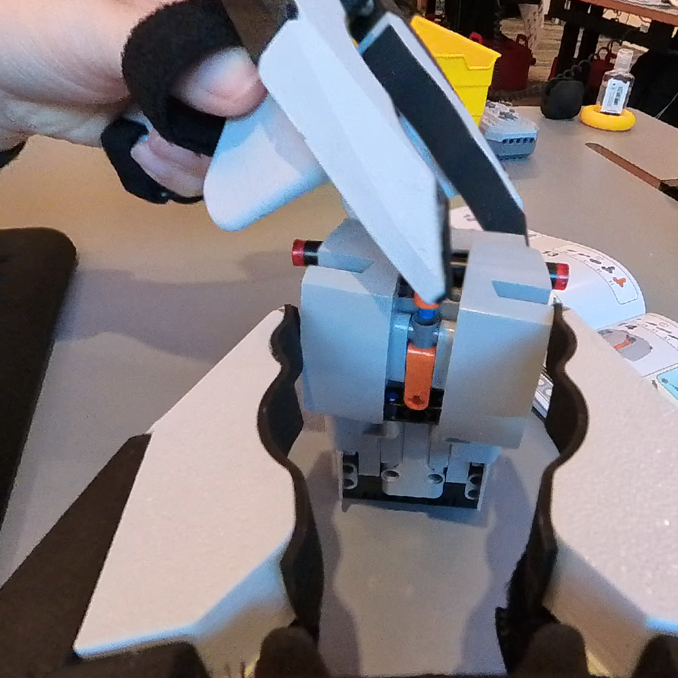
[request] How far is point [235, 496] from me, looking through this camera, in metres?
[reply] 0.082
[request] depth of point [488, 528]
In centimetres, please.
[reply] 20.0
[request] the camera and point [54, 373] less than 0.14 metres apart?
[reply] no
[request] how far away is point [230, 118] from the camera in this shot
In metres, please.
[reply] 0.150
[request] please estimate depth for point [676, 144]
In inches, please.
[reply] 23.2
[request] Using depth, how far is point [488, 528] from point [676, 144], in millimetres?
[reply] 616
